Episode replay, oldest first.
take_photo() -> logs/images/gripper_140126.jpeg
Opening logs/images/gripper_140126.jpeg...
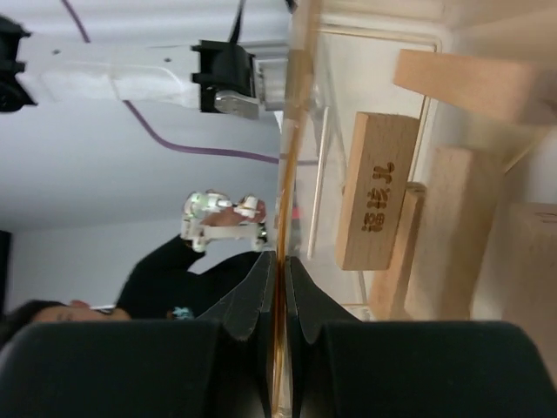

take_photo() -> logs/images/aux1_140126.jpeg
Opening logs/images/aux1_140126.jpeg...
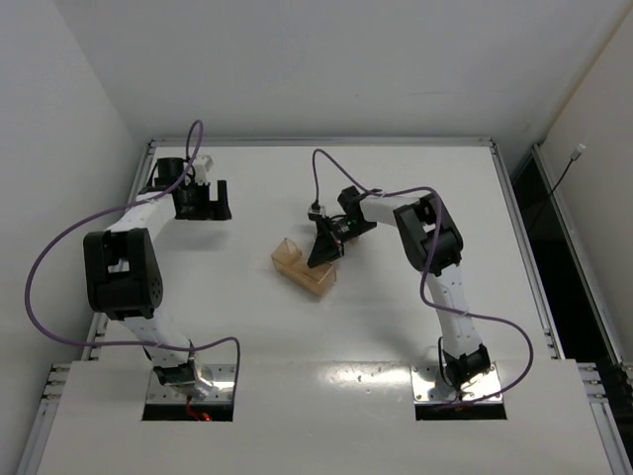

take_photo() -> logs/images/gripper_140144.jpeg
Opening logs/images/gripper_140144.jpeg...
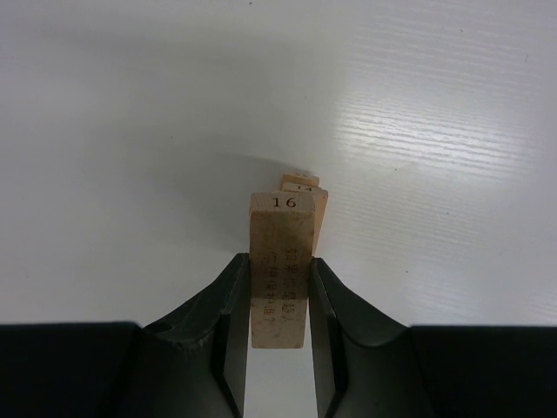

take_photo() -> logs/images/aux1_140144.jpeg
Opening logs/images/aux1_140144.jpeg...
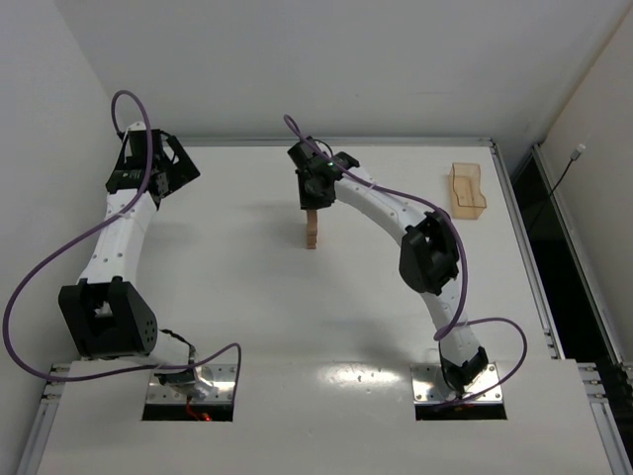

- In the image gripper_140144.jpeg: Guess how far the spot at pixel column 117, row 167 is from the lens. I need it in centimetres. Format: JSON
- {"estimate_cm": 26}
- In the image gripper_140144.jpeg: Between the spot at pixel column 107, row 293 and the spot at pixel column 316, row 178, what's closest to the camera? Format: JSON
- {"estimate": "spot at pixel column 316, row 178"}
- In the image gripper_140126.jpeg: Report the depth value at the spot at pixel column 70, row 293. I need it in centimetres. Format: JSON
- {"estimate_cm": 263}
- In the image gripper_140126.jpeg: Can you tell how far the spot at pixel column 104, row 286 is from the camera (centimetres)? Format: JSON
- {"estimate_cm": 264}
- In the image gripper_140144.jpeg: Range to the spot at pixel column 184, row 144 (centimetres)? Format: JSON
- {"estimate_cm": 25}
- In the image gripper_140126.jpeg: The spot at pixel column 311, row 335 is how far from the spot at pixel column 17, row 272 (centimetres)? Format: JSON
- {"estimate_cm": 339}
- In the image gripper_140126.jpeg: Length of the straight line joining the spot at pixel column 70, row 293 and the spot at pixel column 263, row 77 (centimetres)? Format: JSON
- {"estimate_cm": 284}
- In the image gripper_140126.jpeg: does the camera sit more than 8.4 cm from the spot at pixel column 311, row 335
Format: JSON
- {"estimate": false}
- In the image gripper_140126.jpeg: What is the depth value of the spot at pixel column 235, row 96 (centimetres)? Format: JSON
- {"estimate_cm": 43}
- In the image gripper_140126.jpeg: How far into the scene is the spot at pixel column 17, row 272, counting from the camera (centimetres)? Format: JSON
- {"estimate_cm": 267}
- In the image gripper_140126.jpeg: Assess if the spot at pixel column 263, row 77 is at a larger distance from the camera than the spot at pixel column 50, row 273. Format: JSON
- {"estimate": false}
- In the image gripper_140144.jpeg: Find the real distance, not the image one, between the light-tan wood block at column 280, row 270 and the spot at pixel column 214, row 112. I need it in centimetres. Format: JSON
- {"estimate_cm": 15}
